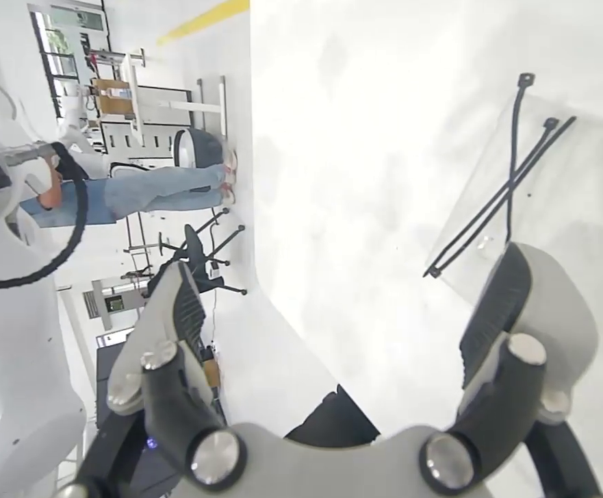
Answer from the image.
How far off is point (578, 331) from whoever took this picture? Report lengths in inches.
2.6
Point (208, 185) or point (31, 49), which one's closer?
point (208, 185)
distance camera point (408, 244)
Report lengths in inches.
8.7
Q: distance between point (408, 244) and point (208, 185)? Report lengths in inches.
102.4
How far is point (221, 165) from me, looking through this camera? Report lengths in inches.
106.5
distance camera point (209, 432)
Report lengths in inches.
2.7
